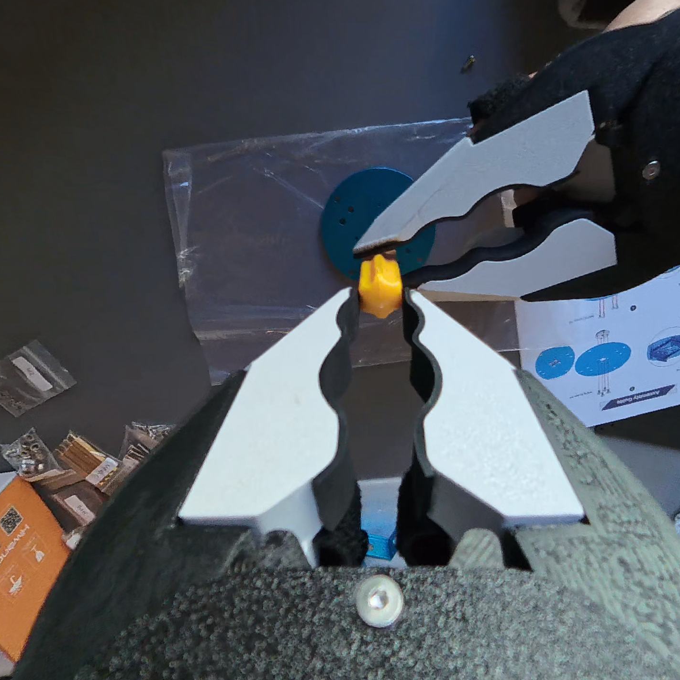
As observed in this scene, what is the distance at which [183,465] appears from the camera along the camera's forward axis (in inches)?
2.99

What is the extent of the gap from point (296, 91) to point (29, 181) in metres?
0.174

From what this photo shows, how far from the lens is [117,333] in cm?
30.7

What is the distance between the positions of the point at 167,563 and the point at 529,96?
159mm

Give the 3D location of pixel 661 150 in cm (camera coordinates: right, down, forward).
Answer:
(11.3, -6.7, 12.1)

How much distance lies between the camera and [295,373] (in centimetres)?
9.6

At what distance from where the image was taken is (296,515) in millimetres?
69

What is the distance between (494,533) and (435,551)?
33.5cm

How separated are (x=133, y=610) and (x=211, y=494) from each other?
18 mm

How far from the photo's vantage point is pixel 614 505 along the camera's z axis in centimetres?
6.0

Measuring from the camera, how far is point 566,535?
0.057m

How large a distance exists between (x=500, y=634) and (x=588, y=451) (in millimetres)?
39

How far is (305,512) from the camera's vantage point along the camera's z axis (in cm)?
7.0

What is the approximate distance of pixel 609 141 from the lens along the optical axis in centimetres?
12.6

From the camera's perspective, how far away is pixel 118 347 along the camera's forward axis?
312 millimetres

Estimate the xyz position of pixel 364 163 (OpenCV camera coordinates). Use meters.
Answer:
(0.018, -0.118, 0.255)

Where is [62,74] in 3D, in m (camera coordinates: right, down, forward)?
(-0.155, -0.151, 0.238)

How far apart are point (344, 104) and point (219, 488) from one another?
24.5cm
